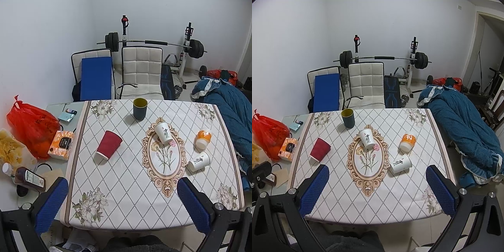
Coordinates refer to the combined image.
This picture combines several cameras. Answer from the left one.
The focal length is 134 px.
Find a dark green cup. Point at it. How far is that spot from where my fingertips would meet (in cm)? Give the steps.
Where the fingertips would meet: pixel (120, 173), depth ~ 13.1 cm
Dark green cup: pixel (140, 108), depth ~ 61.7 cm
Ahead = object depth - fingertip depth = 61.7 - 13.1 = 48.6 cm
Right of the fingertips ~ 9.1 cm
Down from the fingertips ~ -17.2 cm
Distance = sqrt(ahead**2 + right**2 + down**2) = sqrt(48.6**2 + 9.1**2 + (-17.2)**2) = 52.4 cm
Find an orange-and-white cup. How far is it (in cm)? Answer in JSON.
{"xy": [203, 139], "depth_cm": 54.8}
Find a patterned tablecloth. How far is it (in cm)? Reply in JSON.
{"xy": [121, 182], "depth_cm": 53.4}
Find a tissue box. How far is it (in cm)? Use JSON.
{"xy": [62, 145], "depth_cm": 58.3}
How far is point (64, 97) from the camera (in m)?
1.08
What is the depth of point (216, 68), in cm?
193.2
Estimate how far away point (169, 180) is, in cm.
52.4
